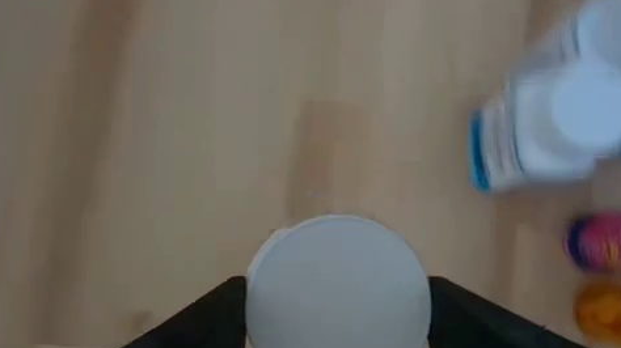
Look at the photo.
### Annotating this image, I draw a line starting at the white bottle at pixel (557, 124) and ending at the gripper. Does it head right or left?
left

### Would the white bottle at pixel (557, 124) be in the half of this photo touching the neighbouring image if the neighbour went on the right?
yes

